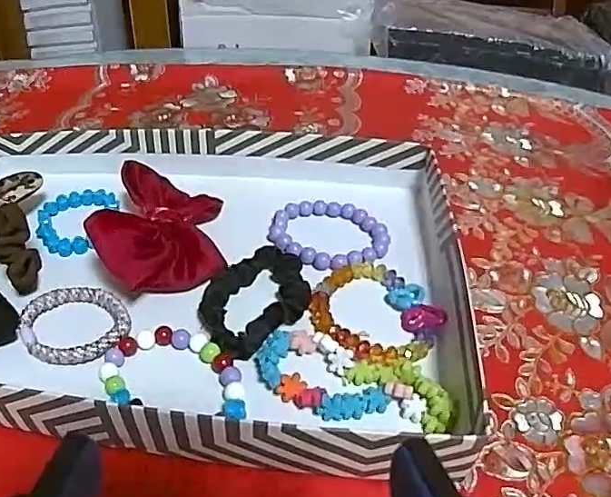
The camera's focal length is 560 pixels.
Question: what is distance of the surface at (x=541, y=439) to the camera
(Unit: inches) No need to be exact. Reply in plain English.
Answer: In this image, the depth of the surface at (x=541, y=439) is roughly 9 inches.

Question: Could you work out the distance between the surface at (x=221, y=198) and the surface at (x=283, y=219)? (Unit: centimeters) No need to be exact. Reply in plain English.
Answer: The segment joining the surface at (x=221, y=198) and the surface at (x=283, y=219) has a length of 5 centimeters.

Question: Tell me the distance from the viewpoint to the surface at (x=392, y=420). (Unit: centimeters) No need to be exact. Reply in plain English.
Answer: The camera is separated from the surface at (x=392, y=420) by 23 centimeters.

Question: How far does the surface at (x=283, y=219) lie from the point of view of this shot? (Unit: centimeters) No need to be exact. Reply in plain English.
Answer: Seen from the camera, the surface at (x=283, y=219) lies at a depth of 34 centimeters.

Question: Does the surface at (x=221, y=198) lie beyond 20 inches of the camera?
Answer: Nope

